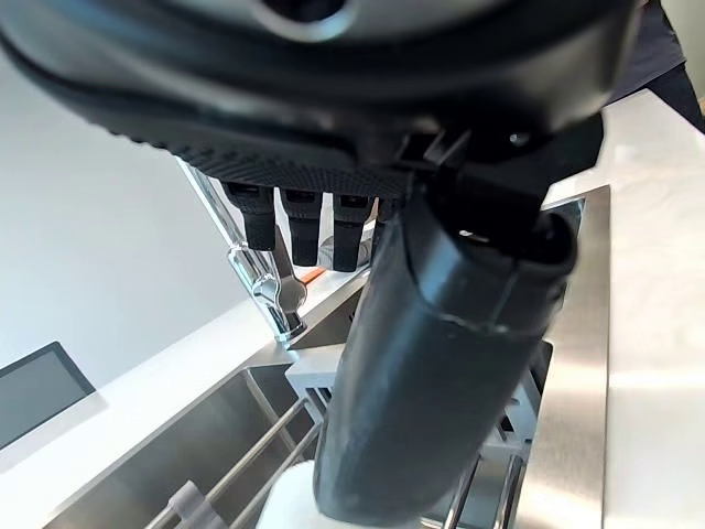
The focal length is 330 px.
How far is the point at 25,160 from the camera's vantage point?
1.469 meters

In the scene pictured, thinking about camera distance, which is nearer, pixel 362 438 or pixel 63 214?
pixel 362 438

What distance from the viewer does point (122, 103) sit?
0.052m

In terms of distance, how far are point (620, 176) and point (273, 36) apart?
518 millimetres

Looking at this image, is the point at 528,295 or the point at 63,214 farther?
the point at 63,214

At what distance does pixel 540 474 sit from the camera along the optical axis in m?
0.143

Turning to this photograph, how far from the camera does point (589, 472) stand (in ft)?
0.439

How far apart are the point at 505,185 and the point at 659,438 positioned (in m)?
0.144

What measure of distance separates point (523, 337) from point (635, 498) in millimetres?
117

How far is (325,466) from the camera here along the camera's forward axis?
8.3 centimetres

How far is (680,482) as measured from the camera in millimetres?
115

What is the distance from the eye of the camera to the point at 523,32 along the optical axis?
0.135ft

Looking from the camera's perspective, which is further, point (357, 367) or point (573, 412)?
point (573, 412)

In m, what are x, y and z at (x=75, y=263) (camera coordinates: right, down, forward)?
(-1.423, -0.064, 1.630)

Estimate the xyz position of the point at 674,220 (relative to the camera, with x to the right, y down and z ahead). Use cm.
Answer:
(24.4, -4.5, 26.5)

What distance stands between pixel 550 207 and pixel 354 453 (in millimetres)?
485

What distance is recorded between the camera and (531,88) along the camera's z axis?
0.153 feet

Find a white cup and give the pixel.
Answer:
(295, 505)
